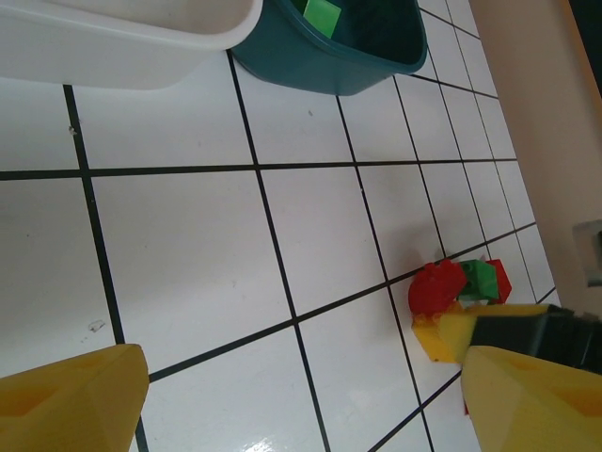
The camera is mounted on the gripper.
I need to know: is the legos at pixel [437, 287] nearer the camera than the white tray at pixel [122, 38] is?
no
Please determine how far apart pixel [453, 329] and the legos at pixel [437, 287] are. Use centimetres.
6.0 cm
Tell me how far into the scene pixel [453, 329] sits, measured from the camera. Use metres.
0.251 m
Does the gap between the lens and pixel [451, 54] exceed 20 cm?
yes
